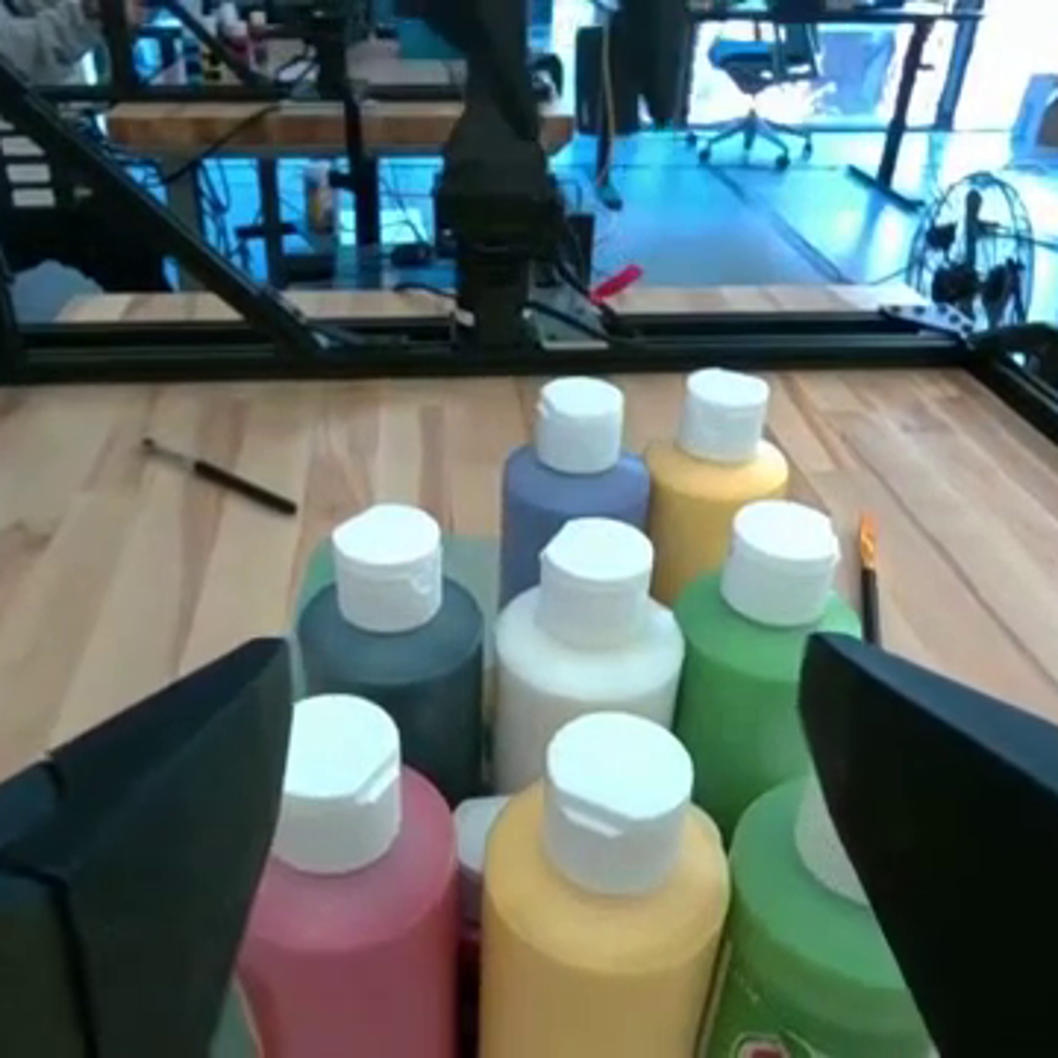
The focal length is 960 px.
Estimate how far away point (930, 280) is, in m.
2.40
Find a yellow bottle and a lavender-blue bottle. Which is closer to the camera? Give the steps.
Yellow bottle: at (606, 856), depth ≈ 17.1 cm
Lavender-blue bottle: at (574, 474), depth ≈ 30.8 cm
Depths: 17.1 < 30.8
Closer to the camera: yellow bottle
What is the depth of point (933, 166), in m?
4.46
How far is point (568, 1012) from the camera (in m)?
0.18
